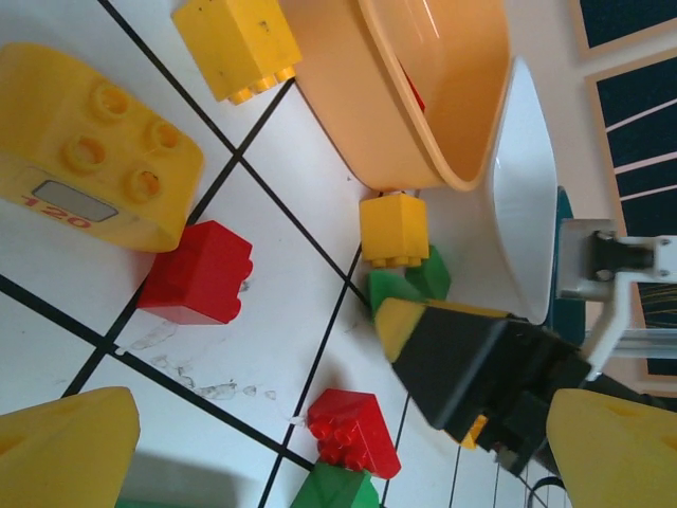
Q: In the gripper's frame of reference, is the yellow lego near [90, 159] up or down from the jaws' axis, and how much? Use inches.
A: up by 1.8 in
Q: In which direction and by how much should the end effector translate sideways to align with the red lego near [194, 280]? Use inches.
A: left by 1.9 in
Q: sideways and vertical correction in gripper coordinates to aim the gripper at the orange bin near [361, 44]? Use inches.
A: right by 0.4 in, up by 2.9 in
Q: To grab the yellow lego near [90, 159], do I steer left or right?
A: left
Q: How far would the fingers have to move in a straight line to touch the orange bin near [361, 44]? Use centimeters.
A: 16.3 cm
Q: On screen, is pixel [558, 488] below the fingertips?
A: yes
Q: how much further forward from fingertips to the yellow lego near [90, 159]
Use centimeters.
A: 3.9 cm
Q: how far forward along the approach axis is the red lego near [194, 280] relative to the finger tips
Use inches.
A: 1.9 in
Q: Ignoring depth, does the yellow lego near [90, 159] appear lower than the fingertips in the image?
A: no
